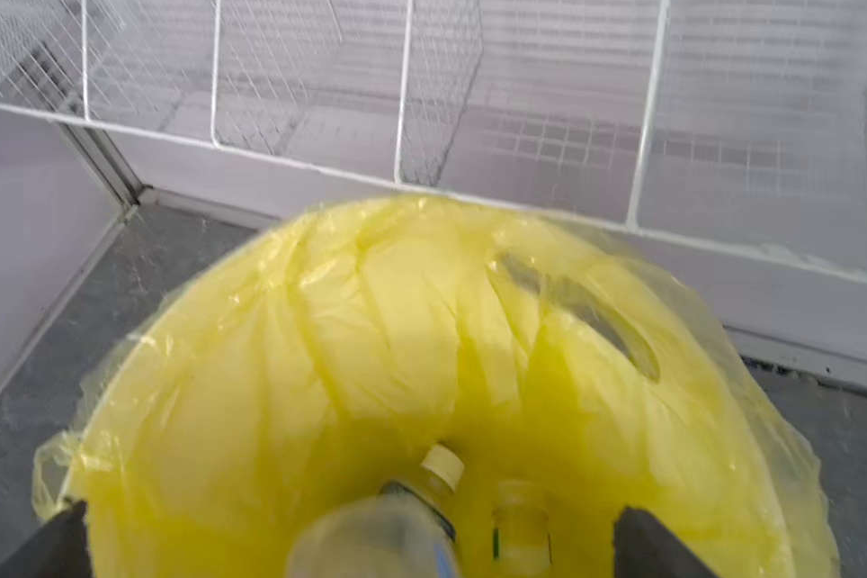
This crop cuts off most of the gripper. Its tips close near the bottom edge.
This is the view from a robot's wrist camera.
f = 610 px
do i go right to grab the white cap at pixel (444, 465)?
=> yep
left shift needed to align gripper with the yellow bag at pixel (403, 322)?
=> nope
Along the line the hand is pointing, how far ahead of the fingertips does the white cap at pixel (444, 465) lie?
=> 25.5cm
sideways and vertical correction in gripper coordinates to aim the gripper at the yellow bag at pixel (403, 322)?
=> right 3.5cm; down 13.6cm
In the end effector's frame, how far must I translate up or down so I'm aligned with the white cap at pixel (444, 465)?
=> down 27.7cm
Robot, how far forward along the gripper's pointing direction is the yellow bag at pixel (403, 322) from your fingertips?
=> 23.0cm
